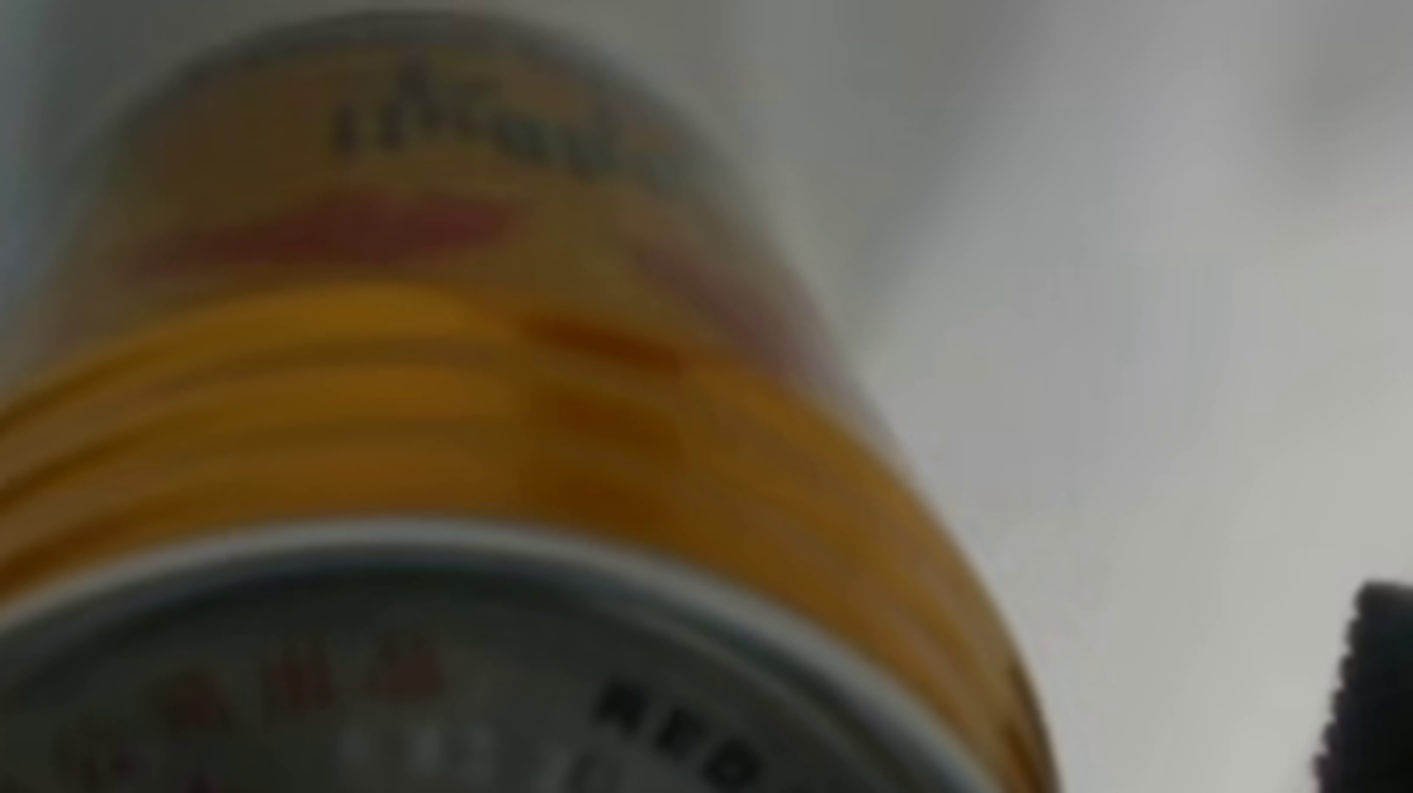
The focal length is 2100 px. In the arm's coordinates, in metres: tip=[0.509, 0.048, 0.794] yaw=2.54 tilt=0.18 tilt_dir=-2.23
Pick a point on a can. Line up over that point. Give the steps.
Can: pixel (417, 607)
Where the gripper would land: (460, 449)
Error right in the picture ≈ -0.006 m
Error up in the picture ≈ 0.019 m (measured parallel to the ground, though from here the point appears below the landing spot)
Picture right, in the arm's axes = (cos(yaw), sin(yaw)) = (cos(2.54), sin(2.54)) = (-0.824, 0.566)
Picture up, in the arm's axes = (-sin(yaw), cos(yaw)) = (-0.566, -0.824)
Move = error right × picture right + error up × picture up = -0.006 × (-0.824, 0.566) + 0.019 × (-0.566, -0.824) = (-0.006, -0.019) m
New position = tip + move = (0.509, 0.048) + (-0.006, -0.019) = (0.503, 0.029) m
Distance to move = √((-0.006)² + (-0.019)²) = 0.01992 m
Lined up to begin with (within 0.02 m)? 0.01992 < 0.02, so yes
